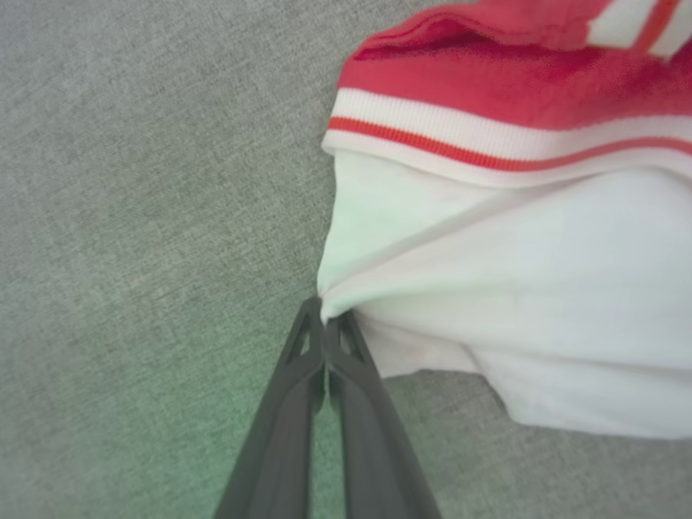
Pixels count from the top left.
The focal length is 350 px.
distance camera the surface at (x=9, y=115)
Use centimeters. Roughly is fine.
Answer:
I'd estimate 15 cm.
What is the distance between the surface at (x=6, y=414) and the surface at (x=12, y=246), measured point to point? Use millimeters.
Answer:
That's roughly 69 mm.
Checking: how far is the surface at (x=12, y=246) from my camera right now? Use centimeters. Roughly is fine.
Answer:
That's 14 cm.
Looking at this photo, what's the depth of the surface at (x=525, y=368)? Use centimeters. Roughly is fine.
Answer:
The surface at (x=525, y=368) sits about 10 cm away.
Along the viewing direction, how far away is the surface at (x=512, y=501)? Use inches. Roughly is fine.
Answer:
It's about 4 in away.
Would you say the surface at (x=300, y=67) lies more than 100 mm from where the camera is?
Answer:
yes
